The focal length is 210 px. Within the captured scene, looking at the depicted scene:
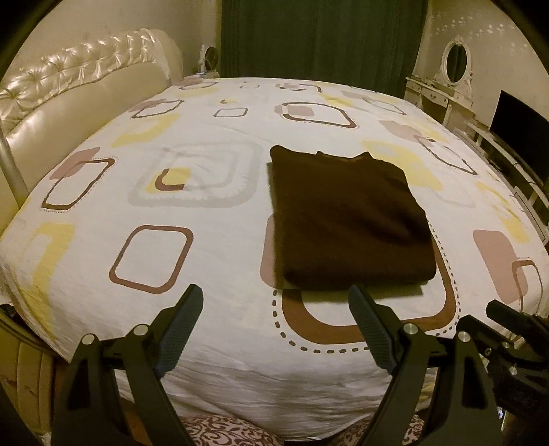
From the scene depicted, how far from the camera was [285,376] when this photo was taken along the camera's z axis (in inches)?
5.91

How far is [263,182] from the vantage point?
333mm

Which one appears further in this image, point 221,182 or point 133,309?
point 221,182

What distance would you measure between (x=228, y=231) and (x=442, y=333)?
293 millimetres

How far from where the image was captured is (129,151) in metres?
0.432

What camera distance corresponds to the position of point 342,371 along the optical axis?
151 mm

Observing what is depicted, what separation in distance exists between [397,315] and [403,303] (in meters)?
0.018

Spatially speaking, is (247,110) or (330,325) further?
(247,110)

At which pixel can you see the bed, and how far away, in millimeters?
[205,343], 167 millimeters

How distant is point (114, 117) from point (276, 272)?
1.107 meters

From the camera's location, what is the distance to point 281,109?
2.009ft

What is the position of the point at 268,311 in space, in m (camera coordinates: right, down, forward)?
(-0.007, 0.078, 0.193)

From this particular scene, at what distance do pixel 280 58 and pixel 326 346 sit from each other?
9.129ft

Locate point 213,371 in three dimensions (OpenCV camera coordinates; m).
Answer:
(-0.055, 0.125, 0.150)

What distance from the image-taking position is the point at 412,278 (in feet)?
0.628

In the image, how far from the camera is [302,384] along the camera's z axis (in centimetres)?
14.5

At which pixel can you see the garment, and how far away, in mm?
(346, 220), 222 mm

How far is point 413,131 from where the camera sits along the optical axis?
601mm

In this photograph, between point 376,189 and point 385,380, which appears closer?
point 385,380
